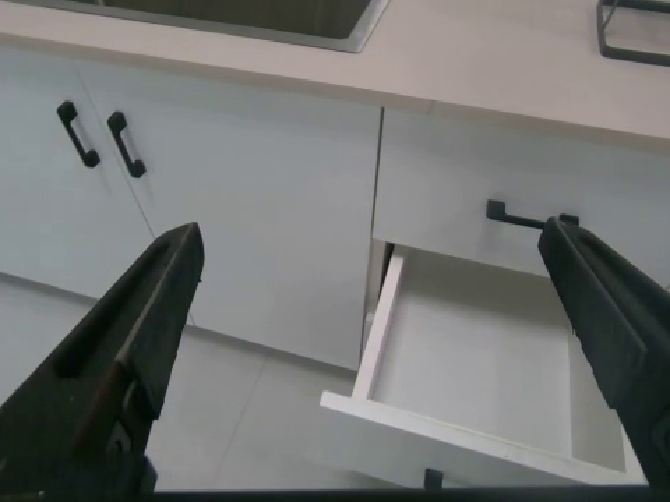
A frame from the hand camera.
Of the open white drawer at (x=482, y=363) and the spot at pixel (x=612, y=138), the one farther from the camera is the open white drawer at (x=482, y=363).
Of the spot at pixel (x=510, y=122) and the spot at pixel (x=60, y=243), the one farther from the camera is the spot at pixel (x=60, y=243).
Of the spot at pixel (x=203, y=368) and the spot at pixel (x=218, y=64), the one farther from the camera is the spot at pixel (x=203, y=368).
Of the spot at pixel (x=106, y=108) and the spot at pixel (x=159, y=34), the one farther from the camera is the spot at pixel (x=106, y=108).
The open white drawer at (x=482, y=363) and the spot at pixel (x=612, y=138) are 40.2 centimetres apart.
